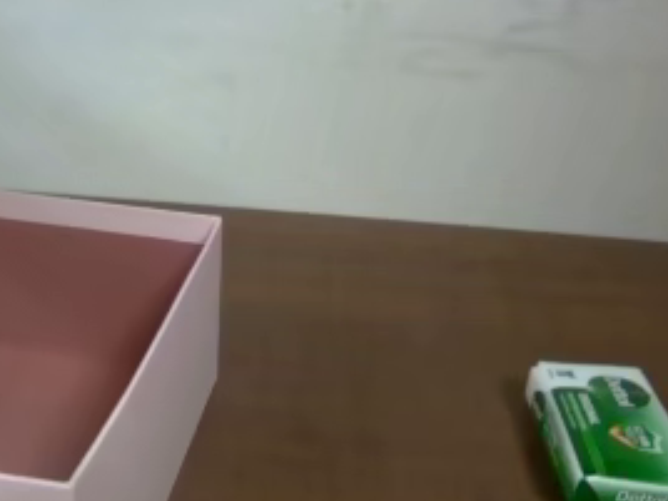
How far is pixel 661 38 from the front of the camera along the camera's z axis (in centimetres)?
58.0

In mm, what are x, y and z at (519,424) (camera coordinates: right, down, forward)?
(91, 88, 417)

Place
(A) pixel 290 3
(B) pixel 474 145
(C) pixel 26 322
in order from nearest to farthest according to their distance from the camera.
(C) pixel 26 322, (A) pixel 290 3, (B) pixel 474 145

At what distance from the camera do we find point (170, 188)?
63.0cm

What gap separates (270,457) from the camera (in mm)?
373

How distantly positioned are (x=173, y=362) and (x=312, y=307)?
195 mm

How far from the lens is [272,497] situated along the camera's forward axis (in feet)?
1.145

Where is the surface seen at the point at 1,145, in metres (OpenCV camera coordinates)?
(-0.264, -0.084, 0.616)

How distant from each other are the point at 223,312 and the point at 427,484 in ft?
0.580

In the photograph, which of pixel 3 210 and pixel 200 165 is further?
pixel 200 165

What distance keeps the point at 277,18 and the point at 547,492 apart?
0.363m

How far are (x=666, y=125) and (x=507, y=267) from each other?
152 mm

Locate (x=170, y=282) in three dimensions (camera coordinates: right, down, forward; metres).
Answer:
(-0.083, 0.016, 0.402)

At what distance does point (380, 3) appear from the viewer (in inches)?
22.38

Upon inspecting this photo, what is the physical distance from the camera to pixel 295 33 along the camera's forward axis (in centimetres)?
57.8

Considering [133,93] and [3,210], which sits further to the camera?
[133,93]

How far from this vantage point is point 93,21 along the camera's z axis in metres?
0.574

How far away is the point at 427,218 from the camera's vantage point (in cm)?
64.0

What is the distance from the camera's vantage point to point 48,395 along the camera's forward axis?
39.3 centimetres

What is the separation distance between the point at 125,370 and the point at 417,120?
29.6 cm

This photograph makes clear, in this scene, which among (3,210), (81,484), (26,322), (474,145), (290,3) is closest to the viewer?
(81,484)

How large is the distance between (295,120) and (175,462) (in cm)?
32.1
